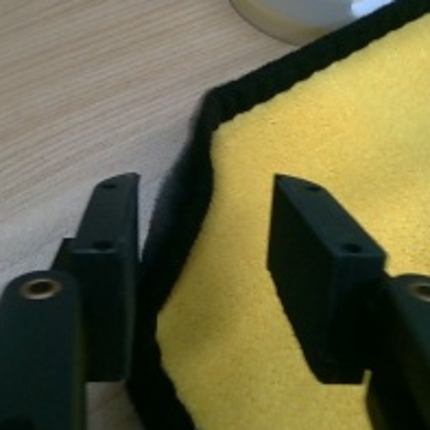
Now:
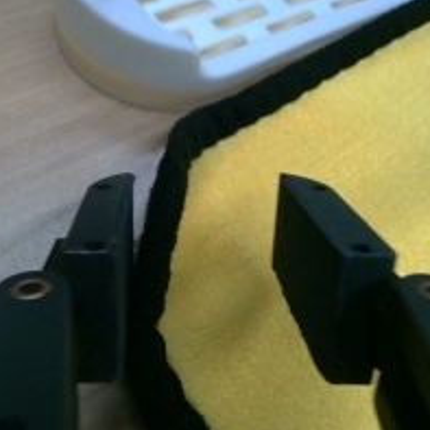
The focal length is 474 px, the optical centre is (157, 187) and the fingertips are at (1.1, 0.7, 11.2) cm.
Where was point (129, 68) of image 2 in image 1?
[295, 12]
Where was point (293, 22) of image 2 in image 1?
out of view
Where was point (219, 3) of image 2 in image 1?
out of view
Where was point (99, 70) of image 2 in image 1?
[267, 16]
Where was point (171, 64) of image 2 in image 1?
[331, 6]
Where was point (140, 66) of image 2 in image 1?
[305, 9]
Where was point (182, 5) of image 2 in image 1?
out of view
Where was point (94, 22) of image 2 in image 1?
out of view
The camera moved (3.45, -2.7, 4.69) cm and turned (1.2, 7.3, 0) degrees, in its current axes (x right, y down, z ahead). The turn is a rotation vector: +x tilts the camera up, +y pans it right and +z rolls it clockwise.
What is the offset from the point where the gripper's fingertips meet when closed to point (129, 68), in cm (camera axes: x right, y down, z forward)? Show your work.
Match in image 1: (295, 12)
Lens distortion: small
Corrected for the turn = (295, 12) rotated by (-1.2, -7.3, 0) degrees = (231, 28)
Shift in x = 231 - 129 = 102 px
Pixels from centre = 231 - 157 = 74 px
Depth = (focal length * move right - pixels from centre * move ahead) / shift = (474 * 3.45 - 74 * 4.69) / 102 = (1635.3 - 347.06) / 102 = 1288.24 / 102 = 12.6 cm
Right of the camera = (x - centre x) * depth / focal length = (129 - 157) * 12.6 / 474 = -0.7 cm
Down from the camera = (y - centre y) * depth / focal length = (68 - 187) * 12.6 / 474 = -3.2 cm
Offset = (right, down, depth) - fingertips = (-0.7, -3.2, 12.6) - (1.1, 0.7, 11.2) = (-1.8, -3.9, 1.4) cm
Between the fingers? no
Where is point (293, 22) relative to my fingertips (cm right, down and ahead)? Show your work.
Match in image 1: out of view, so can't triangulate
Depth ≈ 15.3 cm
Right of the camera = (x - centre x) * depth / focal length = (293 - 157) * 15.3 / 474 = 4.4 cm
Down from the camera = (y - centre y) * depth / focal length = (22 - 187) * 15.3 / 474 = -5.3 cm
Offset = (right, down, depth) - fingertips = (4.4, -5.3, 15.3) - (1.1, 0.7, 11.2) = (3.3, -6.0, 4.1) cm
Between the fingers? no
